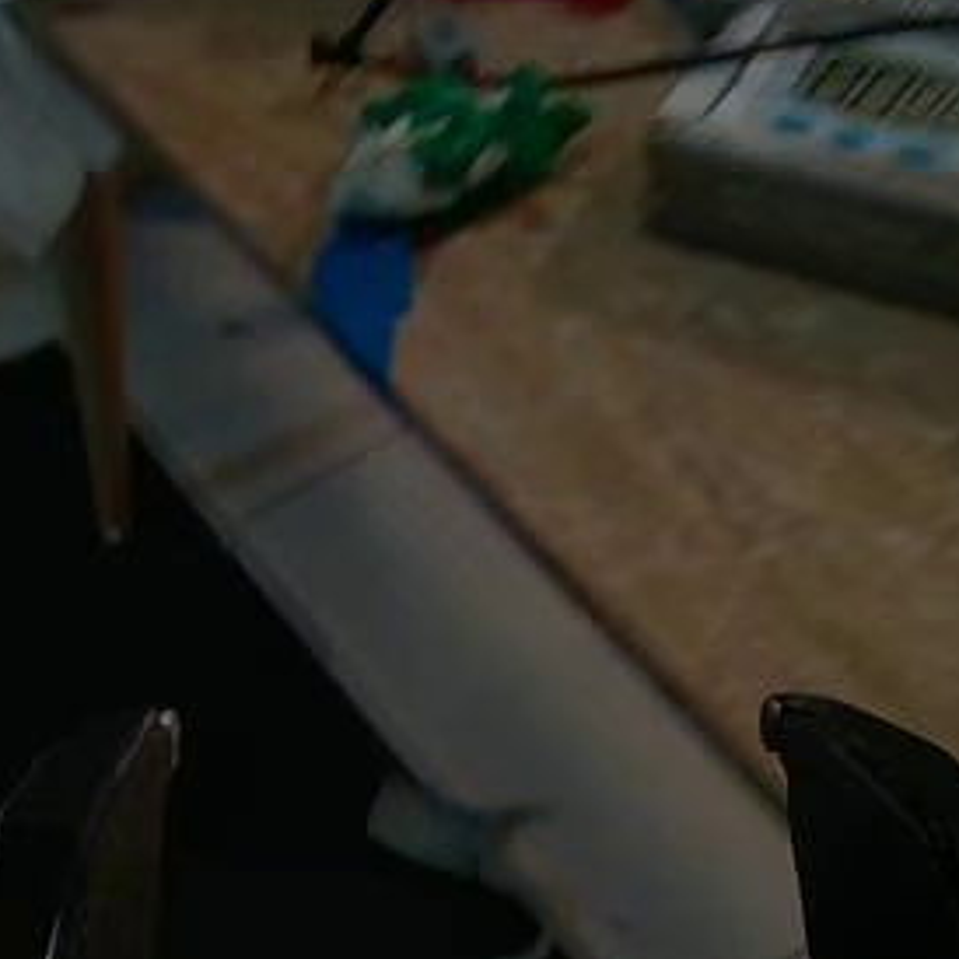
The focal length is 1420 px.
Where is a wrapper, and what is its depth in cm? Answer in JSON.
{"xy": [435, 145], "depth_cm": 24.4}
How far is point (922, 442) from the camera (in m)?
0.204
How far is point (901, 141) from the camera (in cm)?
22.3
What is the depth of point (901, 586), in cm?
18.9
